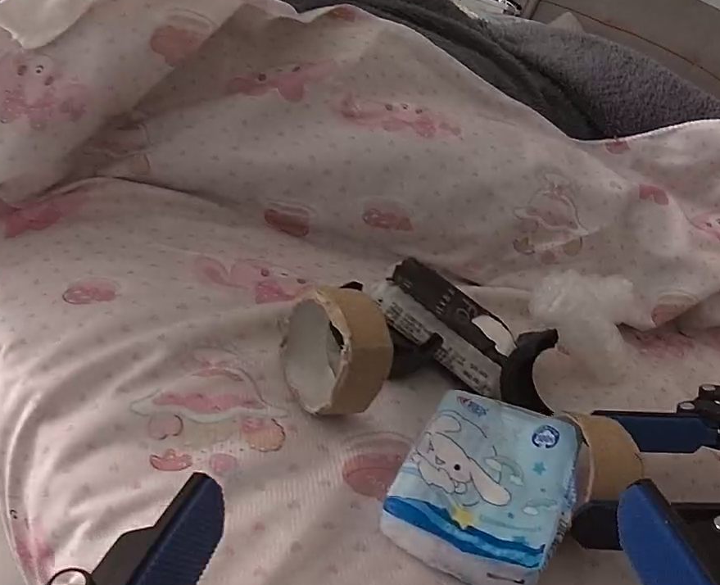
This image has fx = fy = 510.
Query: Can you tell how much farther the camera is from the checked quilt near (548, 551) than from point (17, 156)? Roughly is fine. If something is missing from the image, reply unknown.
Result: unknown
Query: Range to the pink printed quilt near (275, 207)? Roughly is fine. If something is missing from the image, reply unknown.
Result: Around 30cm.
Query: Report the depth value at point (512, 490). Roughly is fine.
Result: Approximately 15cm.
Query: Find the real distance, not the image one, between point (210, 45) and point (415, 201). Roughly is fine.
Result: Straight line: 16cm.
